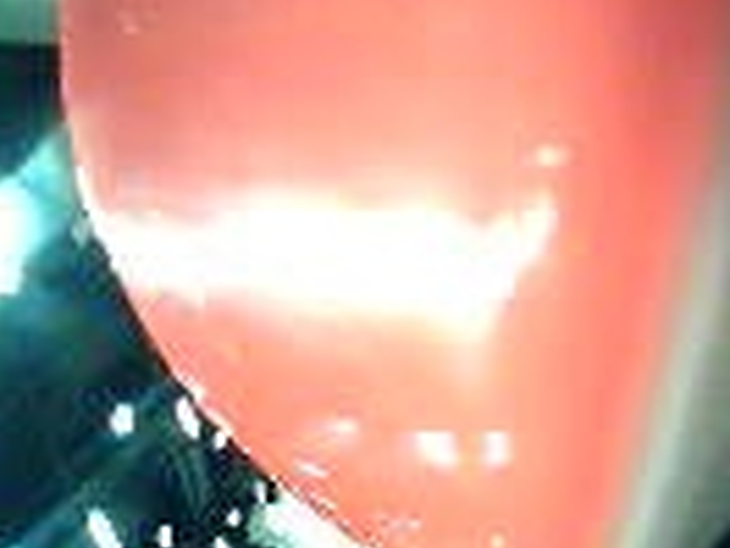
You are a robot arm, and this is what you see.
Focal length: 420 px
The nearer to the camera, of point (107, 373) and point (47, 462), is point (47, 462).
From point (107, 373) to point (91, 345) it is 0.31 meters.
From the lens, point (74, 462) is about 2.85 meters away.
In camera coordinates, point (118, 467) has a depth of 3.31 meters.
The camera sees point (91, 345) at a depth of 3.18 meters.
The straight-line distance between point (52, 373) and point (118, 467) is 1.14 meters.
